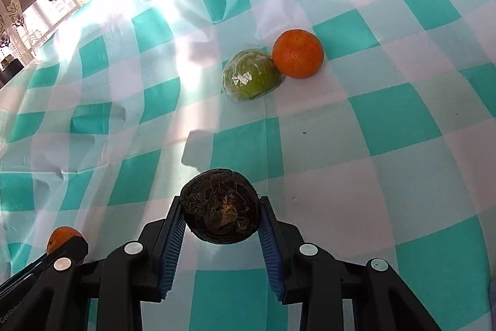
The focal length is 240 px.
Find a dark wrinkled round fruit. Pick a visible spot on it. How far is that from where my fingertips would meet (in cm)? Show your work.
Where the fingertips would meet: pixel (222, 211), depth ~ 12.9 cm
Dark wrinkled round fruit: pixel (220, 211), depth ~ 10.3 cm
Ahead = object depth - fingertip depth = 10.3 - 12.9 = -2.6 cm
Right of the fingertips ~ -0.1 cm
Down from the fingertips ~ -0.8 cm
Distance = sqrt(ahead**2 + right**2 + down**2) = sqrt((-2.6)**2 + (-0.1)**2 + (-0.8)**2) = 2.7 cm
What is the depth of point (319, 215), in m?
0.120
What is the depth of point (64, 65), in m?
0.340
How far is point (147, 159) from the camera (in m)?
0.228
